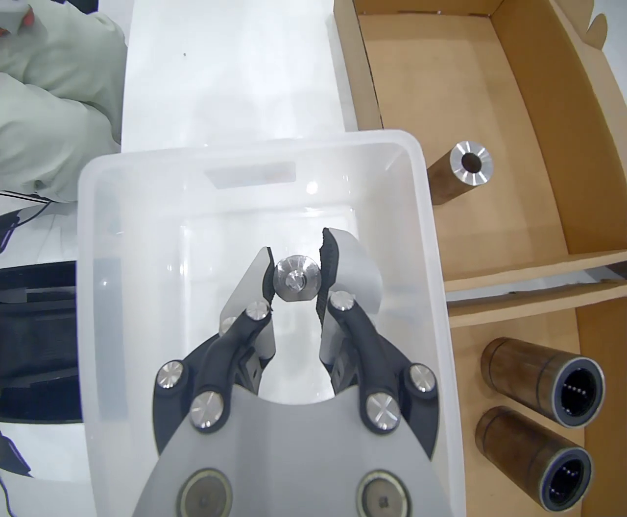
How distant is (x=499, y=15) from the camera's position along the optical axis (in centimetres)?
25.1

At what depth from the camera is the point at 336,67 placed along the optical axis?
25.1 centimetres

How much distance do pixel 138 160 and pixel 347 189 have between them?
14.8 centimetres

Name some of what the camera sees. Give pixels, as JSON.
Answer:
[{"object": "clear bin", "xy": [422, 197]}]

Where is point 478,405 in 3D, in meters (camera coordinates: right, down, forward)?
(0.160, 0.146, 0.206)

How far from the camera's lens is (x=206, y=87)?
0.245 meters

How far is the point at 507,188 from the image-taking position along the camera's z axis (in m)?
0.233

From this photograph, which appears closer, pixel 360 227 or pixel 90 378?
pixel 90 378

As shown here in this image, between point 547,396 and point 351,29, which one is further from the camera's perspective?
point 351,29

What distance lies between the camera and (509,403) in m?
0.206

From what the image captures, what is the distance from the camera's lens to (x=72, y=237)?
44.4 cm

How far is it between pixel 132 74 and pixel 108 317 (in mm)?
269

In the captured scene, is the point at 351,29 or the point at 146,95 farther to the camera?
the point at 146,95

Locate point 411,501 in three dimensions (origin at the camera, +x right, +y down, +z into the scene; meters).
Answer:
(0.021, 0.051, 0.043)

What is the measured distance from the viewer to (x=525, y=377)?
0.166 m

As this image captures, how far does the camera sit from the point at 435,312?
120 millimetres

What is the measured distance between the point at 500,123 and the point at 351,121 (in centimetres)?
16.7

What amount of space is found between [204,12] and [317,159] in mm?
278
